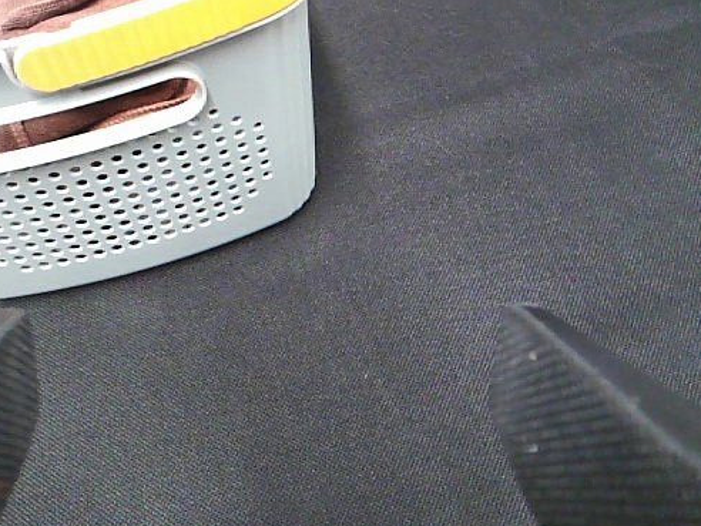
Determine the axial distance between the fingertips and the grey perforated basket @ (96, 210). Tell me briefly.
Estimated 23.8 cm.

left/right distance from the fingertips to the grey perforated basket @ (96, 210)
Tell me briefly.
Probably 8.4 cm left.

